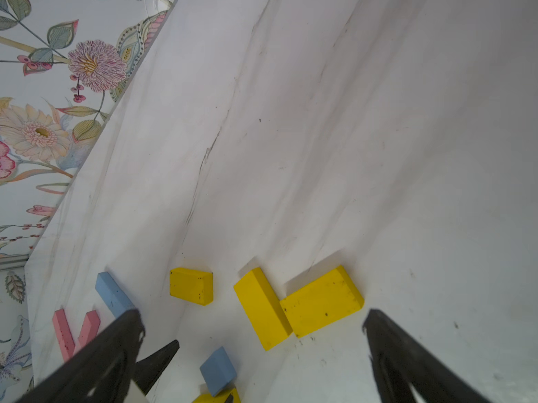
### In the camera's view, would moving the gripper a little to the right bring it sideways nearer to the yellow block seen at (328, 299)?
Yes.

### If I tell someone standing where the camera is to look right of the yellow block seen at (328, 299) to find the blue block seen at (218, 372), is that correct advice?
No.

